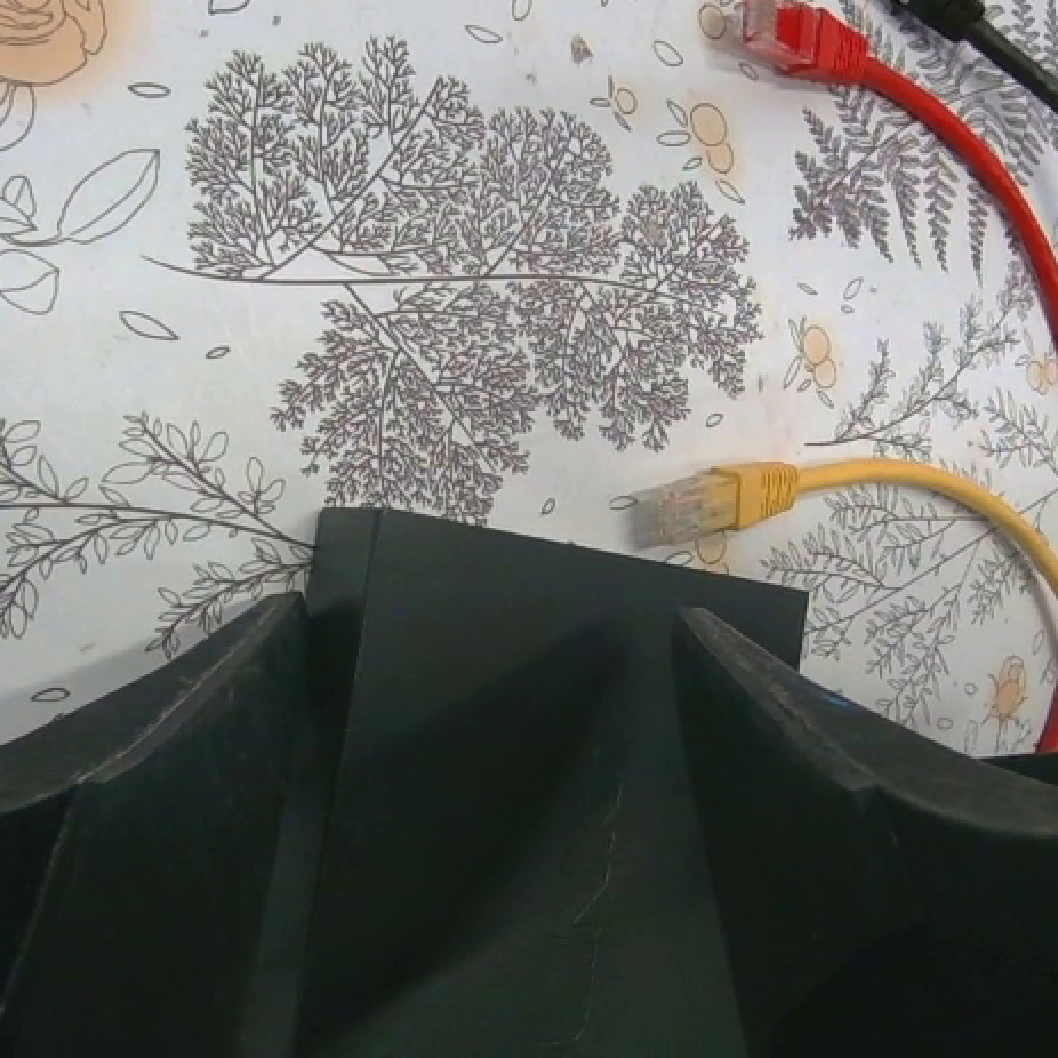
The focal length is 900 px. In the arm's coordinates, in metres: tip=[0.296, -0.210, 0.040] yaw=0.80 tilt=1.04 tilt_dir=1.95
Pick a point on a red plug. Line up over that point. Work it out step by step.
Red plug: pixel (800, 39)
Going straight down, the gripper lands at: (492, 626)
Error right in the picture: about 0.092 m
Error up in the picture: about 0.134 m
Picture right, in the arm's axes = (cos(yaw), sin(yaw)) = (cos(0.80), sin(0.80)) = (0.697, 0.717)
Picture up, in the arm's axes = (-sin(yaw), cos(yaw)) = (-0.717, 0.697)
Move = error right * picture right + error up * picture up = 0.092 * (0.697, 0.717) + 0.134 * (-0.717, 0.697) = (-0.032, 0.159) m
New position = tip + move = (0.296, -0.210) + (-0.032, 0.159) = (0.264, -0.051) m
Distance to move = sqrt((-0.032)^2 + 0.159^2) = 0.162 m
Lined up before the move (within 0.02 m)? 0.162 >= 0.02, so no
